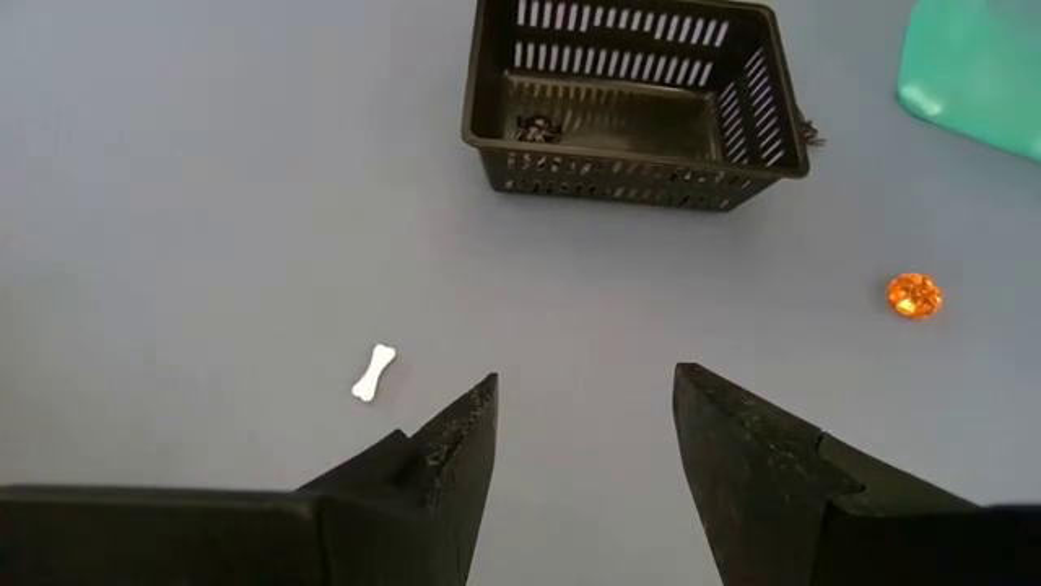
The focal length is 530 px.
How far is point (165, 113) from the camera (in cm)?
28.0
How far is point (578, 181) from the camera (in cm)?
25.9
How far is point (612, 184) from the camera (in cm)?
25.8
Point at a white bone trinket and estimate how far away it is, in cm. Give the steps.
Pixel: (374, 373)
Edges: (359, 400), (388, 345)
Span in the image = sqrt((388 - 359)**2 + (400 - 345)**2) = 62 px
Actual span ~ 2.6 cm
Distance = focal length * actual span / span in the image = 530 * 2.6 / 62 = 22.2 cm
